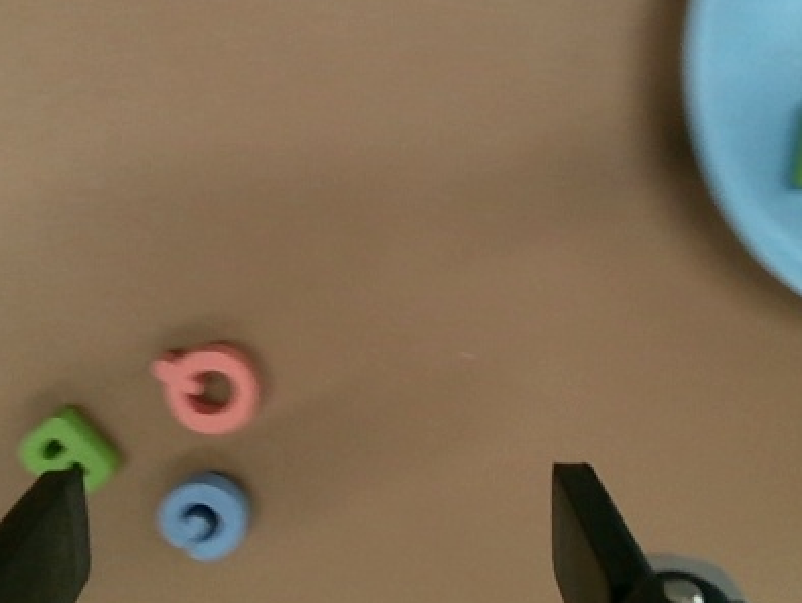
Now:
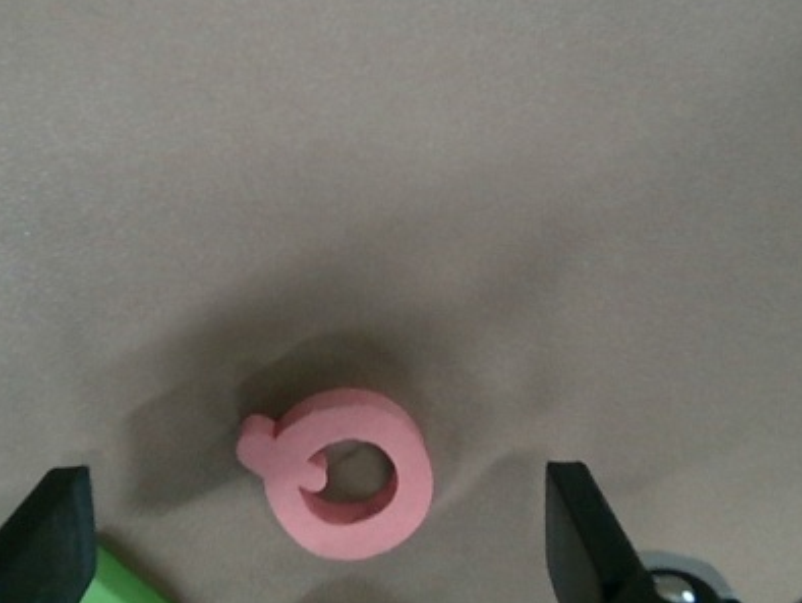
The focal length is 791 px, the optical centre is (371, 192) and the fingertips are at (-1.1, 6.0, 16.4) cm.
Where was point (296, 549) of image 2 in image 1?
[178, 424]
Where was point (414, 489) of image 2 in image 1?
[248, 402]
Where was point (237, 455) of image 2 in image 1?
[149, 370]
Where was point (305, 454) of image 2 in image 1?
[186, 374]
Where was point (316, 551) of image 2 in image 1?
[189, 427]
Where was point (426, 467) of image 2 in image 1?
[252, 390]
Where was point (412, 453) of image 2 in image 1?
[248, 381]
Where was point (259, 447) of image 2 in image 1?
[161, 366]
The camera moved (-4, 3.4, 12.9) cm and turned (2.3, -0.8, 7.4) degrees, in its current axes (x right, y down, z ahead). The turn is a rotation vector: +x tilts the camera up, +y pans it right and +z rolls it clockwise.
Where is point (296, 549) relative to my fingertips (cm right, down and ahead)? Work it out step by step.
Same point in image 1: (178, 424)
Lens distortion: small
Without the rotation = (178, 424) rotated by (-2.3, 0.8, -7.4) degrees = (221, 481)
Disparity in x = 221 - 296 = -75 px
Pixels from centre = 221 - 371 = -150 px
Depth = (focal length * move right - pixels from centre * move ahead) / disparity = (791 * (-4) - (-150) * 12.9) / (-75) = (-3164 - (-1935)) / (-75) = -1229 / (-75) = 16.4 cm
Right of the camera = (x - centre x) * depth / focal length = (296 - 371) * 16.4 / 791 = -1.6 cm
Down from the camera = (y - centre y) * depth / focal length = (549 - 192) * 16.4 / 791 = 7.4 cm
From the fingertips = (right, down, depth) - fingertips = (-1.6, 7.4, 16.4) - (-1.1, 6.0, 16.4) = (-0.5, 1.4, 0.0) cm
Would closing now pinch that exact spot? maybe
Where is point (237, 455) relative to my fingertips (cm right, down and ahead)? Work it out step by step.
Same point in image 1: (149, 370)
Lens distortion: small
Without the rotation = (149, 370) rotated by (-2.3, 0.8, -7.4) degrees = (186, 430)
Disparity in x = 186 - 237 = -51 px
Pixels from centre = 186 - 371 = -185 px
Depth = (focal length * move right - pixels from centre * move ahead) / disparity = (791 * (-4) - (-185) * 12.9) / (-51) = (-3164 - (-2386.5)) / (-51) = -777.5 / (-51) = 15.2 cm
Right of the camera = (x - centre x) * depth / focal length = (237 - 371) * 15.2 / 791 = -2.6 cm
Down from the camera = (y - centre y) * depth / focal length = (455 - 192) * 15.2 / 791 = 5.1 cm
From the fingertips = (right, down, depth) - fingertips = (-2.6, 5.1, 15.2) - (-1.1, 6.0, 16.4) = (-1.5, -0.9, -1.2) cm
Would closing now pinch that exact spot? maybe
